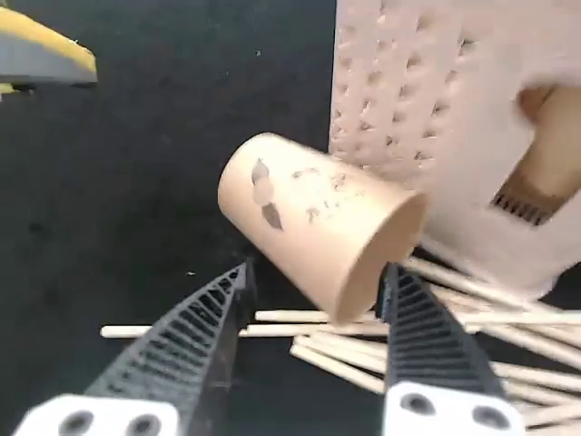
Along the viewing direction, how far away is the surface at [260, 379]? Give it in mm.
Approx. 204 mm
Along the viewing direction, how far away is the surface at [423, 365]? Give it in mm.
Approx. 89 mm
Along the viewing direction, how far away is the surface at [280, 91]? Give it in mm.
Approx. 292 mm
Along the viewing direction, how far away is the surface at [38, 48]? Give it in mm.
Approx. 149 mm
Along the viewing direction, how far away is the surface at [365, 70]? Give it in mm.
Approx. 172 mm
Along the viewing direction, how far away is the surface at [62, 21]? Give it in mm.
Approx. 347 mm
